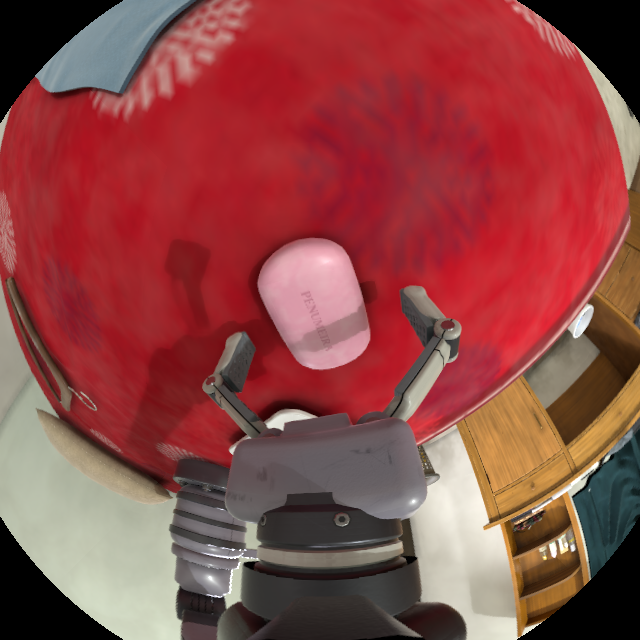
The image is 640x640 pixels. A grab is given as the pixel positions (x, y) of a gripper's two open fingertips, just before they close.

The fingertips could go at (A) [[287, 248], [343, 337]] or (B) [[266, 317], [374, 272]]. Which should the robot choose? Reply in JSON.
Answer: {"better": "B", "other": "too_narrow"}

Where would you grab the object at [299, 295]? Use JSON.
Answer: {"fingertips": [[267, 315], [374, 279]]}

